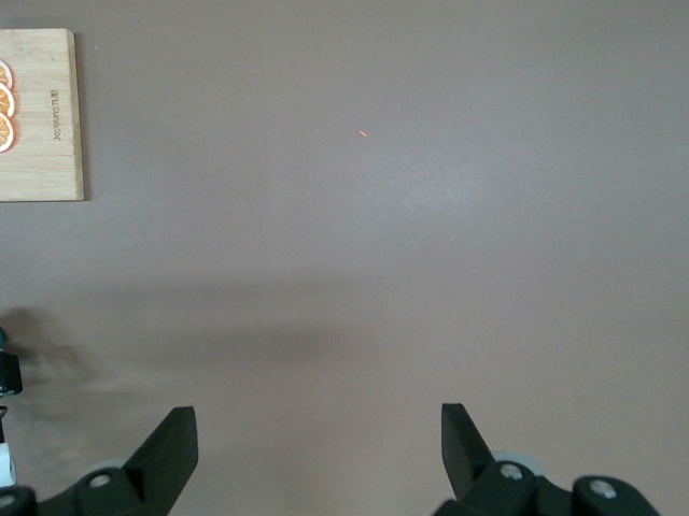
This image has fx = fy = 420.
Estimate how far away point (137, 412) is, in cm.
63.8
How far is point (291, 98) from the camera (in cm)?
58.4
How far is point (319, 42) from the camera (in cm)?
57.5
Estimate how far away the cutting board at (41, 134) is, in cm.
57.7
